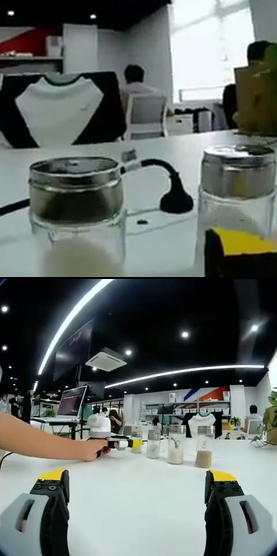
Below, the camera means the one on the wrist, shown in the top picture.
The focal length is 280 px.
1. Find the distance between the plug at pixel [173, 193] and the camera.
0.29 m
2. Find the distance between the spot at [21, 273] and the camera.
0.17 m
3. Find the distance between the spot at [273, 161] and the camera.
0.14 m
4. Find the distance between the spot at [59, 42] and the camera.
4.61 m
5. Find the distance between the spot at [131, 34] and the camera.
5.32 m
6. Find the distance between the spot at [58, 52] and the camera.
4.61 m
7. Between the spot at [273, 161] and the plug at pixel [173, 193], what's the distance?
0.16 m
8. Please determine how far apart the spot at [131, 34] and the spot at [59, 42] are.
1.53 m
